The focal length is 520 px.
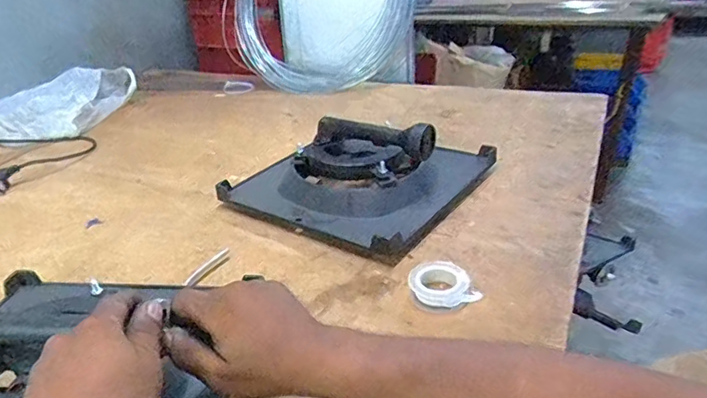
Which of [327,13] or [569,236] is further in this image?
[327,13]

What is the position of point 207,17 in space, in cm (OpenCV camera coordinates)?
(-44.8, -55.4, 159.0)

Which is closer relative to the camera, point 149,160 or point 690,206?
point 149,160

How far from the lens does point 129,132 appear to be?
1064 millimetres

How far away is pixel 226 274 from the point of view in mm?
604

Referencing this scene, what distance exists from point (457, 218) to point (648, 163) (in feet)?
7.036

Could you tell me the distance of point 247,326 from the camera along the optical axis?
35.1cm

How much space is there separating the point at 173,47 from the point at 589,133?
4.045ft

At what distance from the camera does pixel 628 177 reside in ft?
7.672

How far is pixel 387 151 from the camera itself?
0.694 m

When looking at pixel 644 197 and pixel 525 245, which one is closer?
pixel 525 245

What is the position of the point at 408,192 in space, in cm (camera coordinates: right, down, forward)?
(7.1, -0.8, 68.2)

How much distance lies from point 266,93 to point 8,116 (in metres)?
0.557

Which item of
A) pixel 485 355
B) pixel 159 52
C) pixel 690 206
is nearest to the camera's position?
pixel 485 355

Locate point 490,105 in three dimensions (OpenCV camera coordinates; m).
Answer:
(0.269, -0.183, 1.051)

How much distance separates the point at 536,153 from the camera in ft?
2.736

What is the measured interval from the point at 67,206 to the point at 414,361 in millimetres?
659

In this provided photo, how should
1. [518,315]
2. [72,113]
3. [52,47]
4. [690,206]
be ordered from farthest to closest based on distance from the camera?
[690,206], [52,47], [72,113], [518,315]

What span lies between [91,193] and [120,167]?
0.097 meters

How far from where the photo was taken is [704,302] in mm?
1732

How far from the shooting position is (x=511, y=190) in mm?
734

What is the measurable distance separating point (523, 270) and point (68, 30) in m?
1.280

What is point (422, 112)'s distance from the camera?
1.067 m
